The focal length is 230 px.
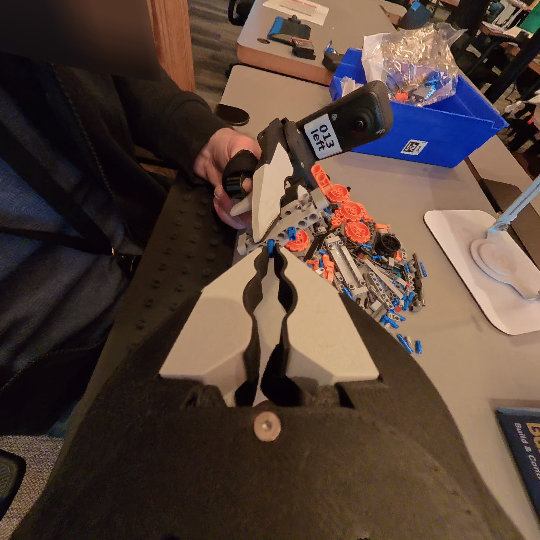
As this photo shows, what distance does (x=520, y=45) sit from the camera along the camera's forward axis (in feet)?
5.40

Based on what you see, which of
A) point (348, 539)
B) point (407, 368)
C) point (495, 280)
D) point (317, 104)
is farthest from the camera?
point (317, 104)

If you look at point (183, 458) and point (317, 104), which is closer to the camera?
point (183, 458)

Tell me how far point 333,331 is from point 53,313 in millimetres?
237

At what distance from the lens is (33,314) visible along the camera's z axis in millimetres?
178

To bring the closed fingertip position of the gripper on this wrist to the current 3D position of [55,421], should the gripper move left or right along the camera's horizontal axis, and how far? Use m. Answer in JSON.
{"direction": "left", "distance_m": 0.229}

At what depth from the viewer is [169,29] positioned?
48.2cm

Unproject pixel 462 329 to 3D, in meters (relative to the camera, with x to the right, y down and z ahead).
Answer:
(0.256, 0.079, 0.302)

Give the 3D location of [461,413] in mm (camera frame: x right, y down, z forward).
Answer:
(209, 157, 247)

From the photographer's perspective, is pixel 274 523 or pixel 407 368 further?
pixel 407 368

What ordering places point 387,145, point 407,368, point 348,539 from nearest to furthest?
point 348,539
point 407,368
point 387,145

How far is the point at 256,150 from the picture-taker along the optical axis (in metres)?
0.24

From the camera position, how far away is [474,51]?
2176 mm

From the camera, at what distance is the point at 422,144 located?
458mm

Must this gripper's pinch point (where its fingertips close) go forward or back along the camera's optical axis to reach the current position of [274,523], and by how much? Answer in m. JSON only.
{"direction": "back", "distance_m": 0.115}

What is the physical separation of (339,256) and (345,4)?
4.479ft

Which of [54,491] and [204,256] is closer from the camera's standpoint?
[54,491]

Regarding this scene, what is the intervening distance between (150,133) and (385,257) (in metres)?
0.36

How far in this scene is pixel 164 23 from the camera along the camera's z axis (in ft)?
1.53

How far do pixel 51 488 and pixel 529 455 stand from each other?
1.209 feet

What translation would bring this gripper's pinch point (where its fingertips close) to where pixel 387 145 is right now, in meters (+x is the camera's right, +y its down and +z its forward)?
(0.238, -0.236, 0.306)

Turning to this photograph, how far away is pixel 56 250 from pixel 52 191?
0.05 metres

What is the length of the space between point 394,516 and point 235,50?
3.35m

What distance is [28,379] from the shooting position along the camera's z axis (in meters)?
0.18

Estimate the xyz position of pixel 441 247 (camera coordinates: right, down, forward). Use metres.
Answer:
(0.283, -0.038, 0.373)

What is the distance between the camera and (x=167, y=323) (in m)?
0.08

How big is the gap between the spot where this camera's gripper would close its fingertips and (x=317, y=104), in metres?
0.56
